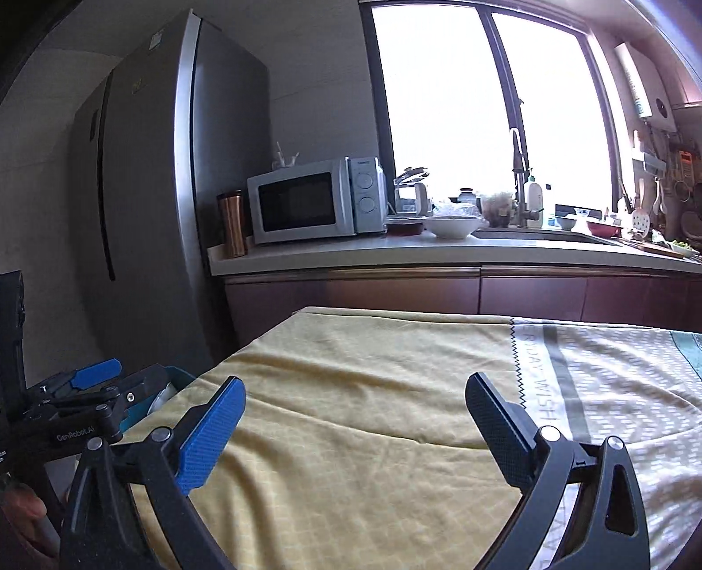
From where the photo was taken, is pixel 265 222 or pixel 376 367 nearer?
pixel 376 367

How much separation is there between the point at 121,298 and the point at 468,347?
112.2cm

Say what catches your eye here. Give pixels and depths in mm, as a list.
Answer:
- grey fridge (152, 217): 633 mm

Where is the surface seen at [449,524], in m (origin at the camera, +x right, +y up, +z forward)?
(0.064, -0.155, 0.116)

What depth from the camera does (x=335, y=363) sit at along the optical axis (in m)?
0.323

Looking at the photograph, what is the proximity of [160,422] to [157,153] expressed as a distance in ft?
2.426

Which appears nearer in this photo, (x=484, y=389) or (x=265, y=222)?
(x=484, y=389)

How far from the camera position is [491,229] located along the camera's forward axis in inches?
36.87

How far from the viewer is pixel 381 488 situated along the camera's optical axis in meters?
0.155

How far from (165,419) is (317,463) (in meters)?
0.185

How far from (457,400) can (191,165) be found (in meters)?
0.843

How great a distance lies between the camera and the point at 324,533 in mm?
120

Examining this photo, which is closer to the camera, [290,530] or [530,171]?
[290,530]

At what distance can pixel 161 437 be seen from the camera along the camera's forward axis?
6.0 centimetres

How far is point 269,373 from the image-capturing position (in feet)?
1.024

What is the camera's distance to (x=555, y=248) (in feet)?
1.752

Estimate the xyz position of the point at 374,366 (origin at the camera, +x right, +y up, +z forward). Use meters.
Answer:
(0.027, -0.096, 0.313)

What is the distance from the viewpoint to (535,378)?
24.2cm
